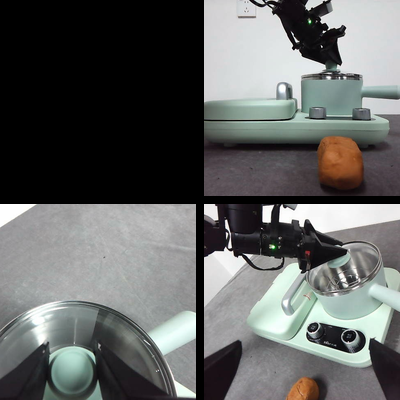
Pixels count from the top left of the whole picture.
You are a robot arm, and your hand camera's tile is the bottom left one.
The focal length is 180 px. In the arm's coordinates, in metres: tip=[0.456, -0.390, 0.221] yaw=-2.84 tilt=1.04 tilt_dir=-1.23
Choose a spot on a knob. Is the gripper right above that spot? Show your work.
Knob: at (72, 374)
Going straight down, the gripper lands at: (73, 346)
Gap right in the picture ≈ -0.001 m
Gap up in the picture ≈ -0.019 m
Picture right, in the arm's axes = (cos(yaw), sin(yaw)) = (cos(-2.84), sin(-2.84)) = (-0.955, -0.297)
Picture up, in the arm's axes = (-sin(yaw), cos(yaw)) = (0.297, -0.955)
Move = gap right × picture right + gap up × picture up = -0.001 × (-0.955, -0.297) + (-0.019) × (0.297, -0.955) = (-0.005, 0.018) m
New position = tip + move = (0.456, -0.390) + (-0.005, 0.018) = (0.451, -0.372) m
Distance to move = √((-0.005)² + 0.018²) = 0.019 m
Lined up (within 0.02 m)? 0.019 < 0.02, so yes
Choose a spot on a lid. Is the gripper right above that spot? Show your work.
Lid: at (61, 326)
Going straight down, the gripper lands at: (73, 346)
Gap right in the picture ≈ -0.016 m
Gap up in the picture ≈ 0.047 m
Picture right, in the arm's axes = (cos(yaw), sin(yaw)) = (cos(-2.84), sin(-2.84)) = (-0.955, -0.297)
Picture up, in the arm's axes = (-sin(yaw), cos(yaw)) = (0.297, -0.955)
Move = gap right × picture right + gap up × picture up = -0.016 × (-0.955, -0.297) + 0.047 × (0.297, -0.955) = (0.029, -0.040) m
New position = tip + move = (0.456, -0.390) + (0.029, -0.040) = (0.485, -0.430) m
Distance to move = √(0.029² + (-0.040)²) = 0.049 m
Lined up (within 0.02 m)? 0.049 ≥ 0.02, so no
